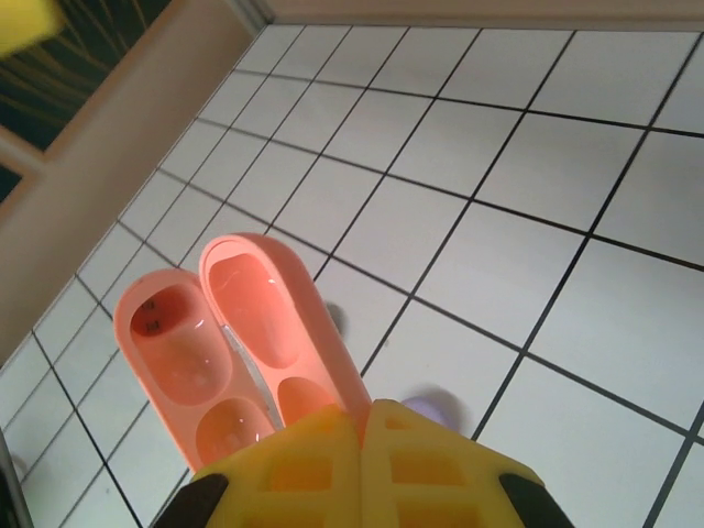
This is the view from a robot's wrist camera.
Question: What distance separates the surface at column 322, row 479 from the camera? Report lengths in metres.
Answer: 0.070 metres

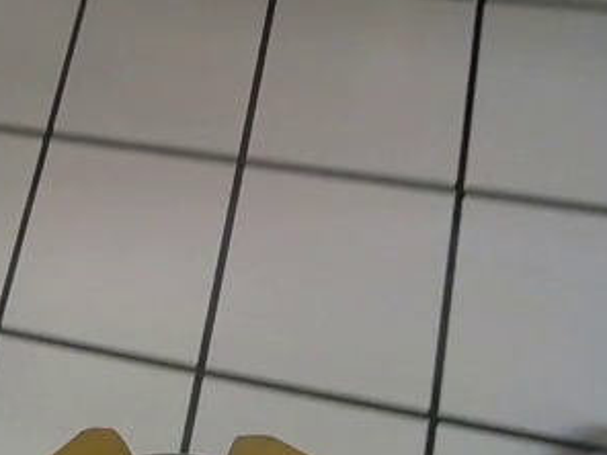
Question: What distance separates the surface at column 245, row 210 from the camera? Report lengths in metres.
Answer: 0.380 metres

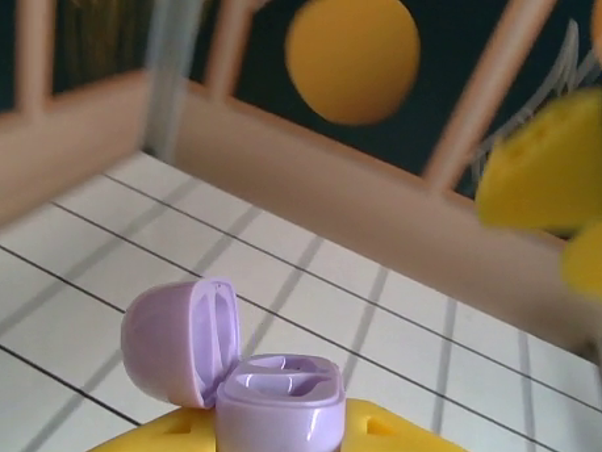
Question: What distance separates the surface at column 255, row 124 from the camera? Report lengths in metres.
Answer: 0.785 metres

